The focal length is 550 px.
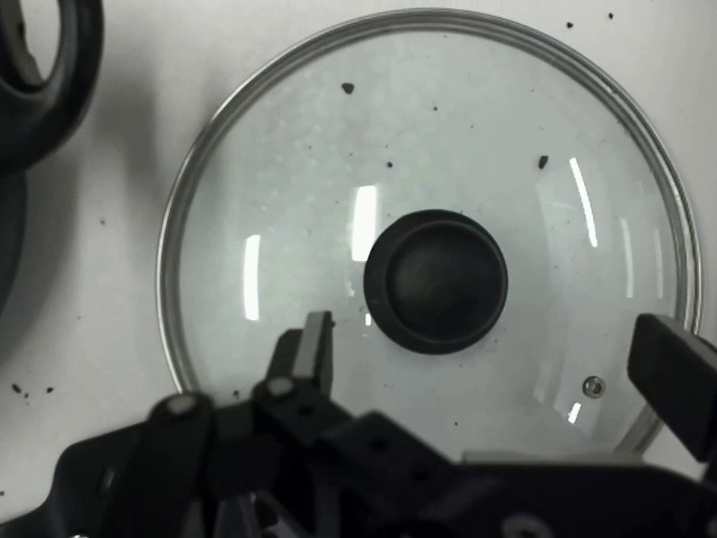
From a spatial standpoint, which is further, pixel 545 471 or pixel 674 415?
pixel 674 415

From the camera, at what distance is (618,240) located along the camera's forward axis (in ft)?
0.845

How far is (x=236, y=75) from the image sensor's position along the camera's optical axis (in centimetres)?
26.7

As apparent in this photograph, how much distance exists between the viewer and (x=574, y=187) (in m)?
0.259

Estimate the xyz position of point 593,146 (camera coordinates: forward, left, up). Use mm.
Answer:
(259, -113, 59)

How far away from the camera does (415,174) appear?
10.32 inches

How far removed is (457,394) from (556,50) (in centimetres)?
17.1

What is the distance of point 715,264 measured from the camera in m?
0.256

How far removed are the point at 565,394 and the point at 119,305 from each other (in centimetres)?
21.7

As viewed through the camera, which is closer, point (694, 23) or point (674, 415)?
point (674, 415)

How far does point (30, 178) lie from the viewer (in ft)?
0.883

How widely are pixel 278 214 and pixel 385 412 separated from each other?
10.7 cm

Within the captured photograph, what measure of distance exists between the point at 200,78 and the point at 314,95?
0.056 metres

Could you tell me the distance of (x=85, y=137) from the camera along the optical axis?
0.269 m

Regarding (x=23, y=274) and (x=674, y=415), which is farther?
(x=23, y=274)

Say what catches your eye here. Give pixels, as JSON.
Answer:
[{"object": "metal-rimmed glass lid", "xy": [436, 282]}]

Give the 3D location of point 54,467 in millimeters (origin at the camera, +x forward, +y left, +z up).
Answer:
(268, 146, -95)

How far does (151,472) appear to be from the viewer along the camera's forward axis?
0.299 ft
